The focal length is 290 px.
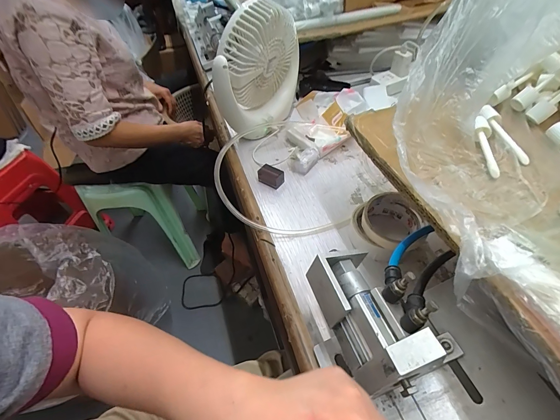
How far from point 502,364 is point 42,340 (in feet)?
1.186

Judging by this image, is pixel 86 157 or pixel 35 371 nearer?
pixel 35 371

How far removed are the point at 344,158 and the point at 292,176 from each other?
0.103m

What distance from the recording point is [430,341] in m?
0.212

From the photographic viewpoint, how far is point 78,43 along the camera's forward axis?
2.011 feet

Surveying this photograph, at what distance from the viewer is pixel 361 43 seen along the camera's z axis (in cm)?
73.7

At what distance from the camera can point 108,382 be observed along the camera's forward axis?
240 mm

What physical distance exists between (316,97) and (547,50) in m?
0.341

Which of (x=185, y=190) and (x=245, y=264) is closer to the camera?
(x=245, y=264)

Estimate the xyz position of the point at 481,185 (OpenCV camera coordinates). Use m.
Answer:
(0.178, -0.022, 0.261)

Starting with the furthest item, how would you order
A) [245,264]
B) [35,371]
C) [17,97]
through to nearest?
1. [17,97]
2. [245,264]
3. [35,371]

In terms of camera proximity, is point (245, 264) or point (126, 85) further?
point (245, 264)

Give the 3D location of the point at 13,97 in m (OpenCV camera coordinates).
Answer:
(-1.799, -0.757, 1.987)

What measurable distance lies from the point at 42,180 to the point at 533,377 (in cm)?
140.7

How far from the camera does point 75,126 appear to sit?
652 millimetres

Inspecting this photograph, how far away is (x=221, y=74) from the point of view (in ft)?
1.552

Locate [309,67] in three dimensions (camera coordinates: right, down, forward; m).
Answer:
(0.075, -0.366, 0.761)

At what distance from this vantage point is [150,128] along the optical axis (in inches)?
30.25

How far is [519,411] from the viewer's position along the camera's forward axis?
0.737 ft

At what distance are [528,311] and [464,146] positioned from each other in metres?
0.165

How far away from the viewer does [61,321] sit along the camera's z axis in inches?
9.96

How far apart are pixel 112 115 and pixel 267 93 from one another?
1.235ft

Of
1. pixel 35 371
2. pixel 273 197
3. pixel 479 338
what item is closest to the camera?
pixel 35 371
